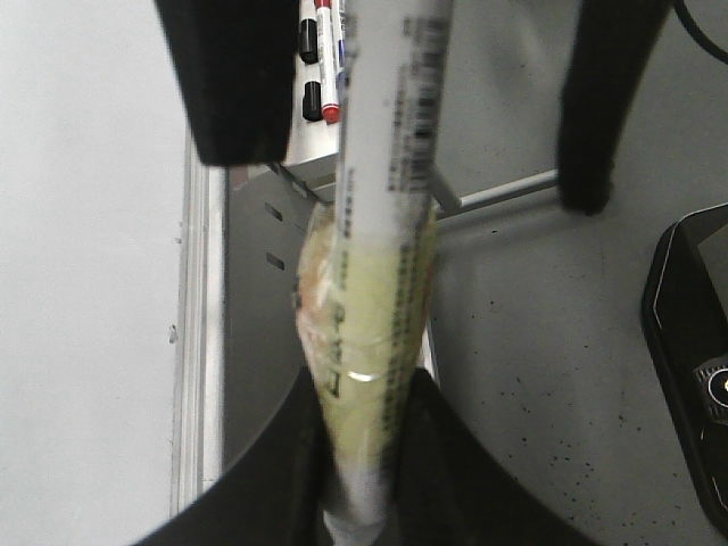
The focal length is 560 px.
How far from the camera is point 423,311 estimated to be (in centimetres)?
9.2

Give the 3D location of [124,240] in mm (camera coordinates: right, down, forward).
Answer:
(-105, -4, 246)

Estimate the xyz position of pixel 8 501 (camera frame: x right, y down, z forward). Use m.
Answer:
(-0.124, 0.088, 0.197)

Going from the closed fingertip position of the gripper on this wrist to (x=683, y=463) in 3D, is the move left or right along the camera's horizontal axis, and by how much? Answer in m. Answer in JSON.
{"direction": "right", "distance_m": 0.494}

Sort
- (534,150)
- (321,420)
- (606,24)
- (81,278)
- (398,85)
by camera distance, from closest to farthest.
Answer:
1. (398,85)
2. (321,420)
3. (606,24)
4. (81,278)
5. (534,150)

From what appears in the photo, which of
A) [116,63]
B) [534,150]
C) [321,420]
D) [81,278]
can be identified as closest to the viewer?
[321,420]

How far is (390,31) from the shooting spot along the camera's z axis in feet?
0.223

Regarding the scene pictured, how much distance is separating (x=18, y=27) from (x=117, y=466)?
0.208 meters

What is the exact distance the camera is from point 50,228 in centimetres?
23.8

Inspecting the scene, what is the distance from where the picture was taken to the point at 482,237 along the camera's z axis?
3.736ft

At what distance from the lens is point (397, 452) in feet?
0.336

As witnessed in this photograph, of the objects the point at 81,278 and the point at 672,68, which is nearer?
the point at 81,278

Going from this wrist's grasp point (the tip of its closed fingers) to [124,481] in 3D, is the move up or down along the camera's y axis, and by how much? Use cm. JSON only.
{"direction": "down", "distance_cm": 5.3}

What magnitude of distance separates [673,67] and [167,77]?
1110 mm

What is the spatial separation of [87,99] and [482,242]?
3.100 ft

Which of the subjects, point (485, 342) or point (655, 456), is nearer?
point (655, 456)

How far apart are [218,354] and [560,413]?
879mm

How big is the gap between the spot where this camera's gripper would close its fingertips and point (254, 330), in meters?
0.155

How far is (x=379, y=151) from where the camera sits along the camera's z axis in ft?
0.242

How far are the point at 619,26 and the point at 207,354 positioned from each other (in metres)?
0.192

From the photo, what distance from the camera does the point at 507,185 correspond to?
1.132 m

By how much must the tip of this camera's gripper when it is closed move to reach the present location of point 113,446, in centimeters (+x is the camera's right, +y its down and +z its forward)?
(-9.5, 4.1, 9.8)

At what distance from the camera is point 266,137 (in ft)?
0.319

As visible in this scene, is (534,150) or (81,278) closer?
(81,278)

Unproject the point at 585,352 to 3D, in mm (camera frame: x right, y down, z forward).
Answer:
(388, 178, 991)

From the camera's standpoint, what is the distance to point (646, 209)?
3.400 feet

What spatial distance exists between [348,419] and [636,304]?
1005mm
